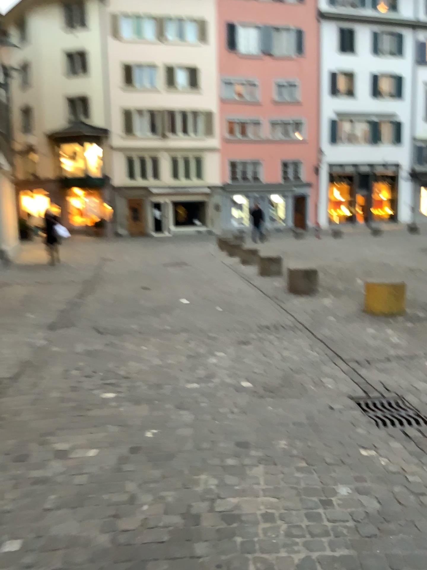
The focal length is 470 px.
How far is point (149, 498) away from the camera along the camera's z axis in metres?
2.19

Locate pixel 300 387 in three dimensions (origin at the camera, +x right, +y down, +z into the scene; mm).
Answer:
(658, 814, 3557)

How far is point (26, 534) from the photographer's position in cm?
199

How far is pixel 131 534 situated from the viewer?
1.94 meters

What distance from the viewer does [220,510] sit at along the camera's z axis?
6.84ft

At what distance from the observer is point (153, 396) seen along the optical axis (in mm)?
3420

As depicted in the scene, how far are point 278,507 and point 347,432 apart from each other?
0.90 meters

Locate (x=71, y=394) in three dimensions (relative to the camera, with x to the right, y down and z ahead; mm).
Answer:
(-1055, 859, 3537)

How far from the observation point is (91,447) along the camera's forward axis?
8.92 ft

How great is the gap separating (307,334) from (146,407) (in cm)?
217

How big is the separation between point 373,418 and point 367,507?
3.26 feet

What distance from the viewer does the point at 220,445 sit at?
2.67 metres

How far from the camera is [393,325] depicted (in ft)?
16.3

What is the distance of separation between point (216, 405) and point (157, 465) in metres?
0.82

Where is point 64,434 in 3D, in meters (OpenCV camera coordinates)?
(-0.91, 0.95, 2.91)

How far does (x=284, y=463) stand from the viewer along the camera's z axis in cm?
247
